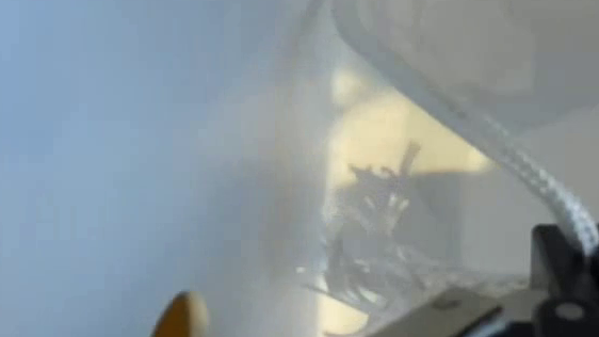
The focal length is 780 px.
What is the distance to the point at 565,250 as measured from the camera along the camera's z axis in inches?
5.84

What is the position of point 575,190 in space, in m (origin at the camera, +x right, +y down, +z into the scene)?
(0.079, 0.006, 0.216)

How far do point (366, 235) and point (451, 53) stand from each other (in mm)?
59

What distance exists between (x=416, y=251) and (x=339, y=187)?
30 mm

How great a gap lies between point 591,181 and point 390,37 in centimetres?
7.1

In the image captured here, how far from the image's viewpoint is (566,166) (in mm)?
216

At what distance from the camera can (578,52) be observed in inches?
8.28

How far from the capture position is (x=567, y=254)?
146mm

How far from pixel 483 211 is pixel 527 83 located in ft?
0.129

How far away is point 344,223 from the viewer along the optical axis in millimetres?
233

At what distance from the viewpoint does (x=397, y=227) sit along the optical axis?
230mm

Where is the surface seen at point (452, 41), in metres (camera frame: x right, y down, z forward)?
(0.043, -0.036, 0.217)

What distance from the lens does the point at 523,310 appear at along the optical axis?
13.3 centimetres

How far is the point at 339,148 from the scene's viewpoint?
0.230 m

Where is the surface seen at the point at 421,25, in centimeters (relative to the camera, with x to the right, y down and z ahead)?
(3.4, -4.0, 21.9)

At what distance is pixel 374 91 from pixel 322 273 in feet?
0.185

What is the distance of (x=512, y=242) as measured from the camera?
8.80 inches

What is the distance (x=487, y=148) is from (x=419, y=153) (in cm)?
2.1
